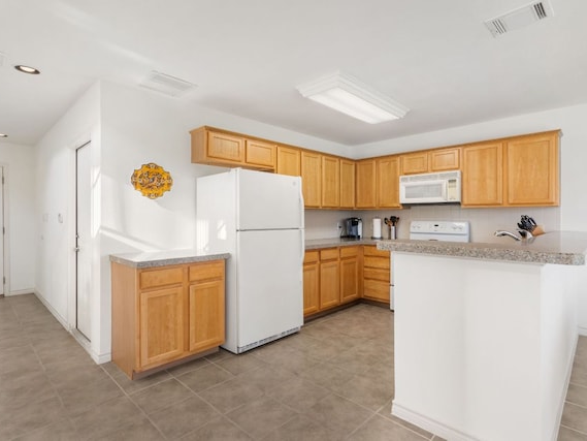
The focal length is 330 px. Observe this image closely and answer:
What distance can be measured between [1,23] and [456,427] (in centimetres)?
371

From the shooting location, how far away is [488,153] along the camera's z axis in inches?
157

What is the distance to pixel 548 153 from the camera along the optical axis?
11.7 feet

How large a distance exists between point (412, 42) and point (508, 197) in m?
2.48

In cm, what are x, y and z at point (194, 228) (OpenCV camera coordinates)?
(-108, 9, 359)

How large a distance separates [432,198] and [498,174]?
2.66 feet

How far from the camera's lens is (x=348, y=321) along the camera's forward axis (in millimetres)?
4057

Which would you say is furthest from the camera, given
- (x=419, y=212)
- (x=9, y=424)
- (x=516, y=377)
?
(x=419, y=212)

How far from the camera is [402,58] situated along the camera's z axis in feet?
8.42

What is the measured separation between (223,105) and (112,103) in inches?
43.6

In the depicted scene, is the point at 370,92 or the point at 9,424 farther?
the point at 370,92

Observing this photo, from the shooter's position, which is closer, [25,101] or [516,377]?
[516,377]

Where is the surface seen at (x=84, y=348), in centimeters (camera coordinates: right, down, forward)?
(-207, 126, 326)

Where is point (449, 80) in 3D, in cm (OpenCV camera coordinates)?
(143, -128, 297)

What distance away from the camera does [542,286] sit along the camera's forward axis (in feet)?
5.13

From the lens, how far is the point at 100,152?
2.94m

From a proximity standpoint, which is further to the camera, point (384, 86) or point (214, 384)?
point (384, 86)

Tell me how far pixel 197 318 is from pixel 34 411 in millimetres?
1208

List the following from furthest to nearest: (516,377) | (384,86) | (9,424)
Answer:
(384,86) > (9,424) > (516,377)

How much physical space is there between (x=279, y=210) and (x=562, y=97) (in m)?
3.20

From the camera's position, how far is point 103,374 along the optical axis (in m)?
2.72

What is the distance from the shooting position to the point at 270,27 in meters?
2.16

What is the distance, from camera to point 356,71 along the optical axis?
9.17ft
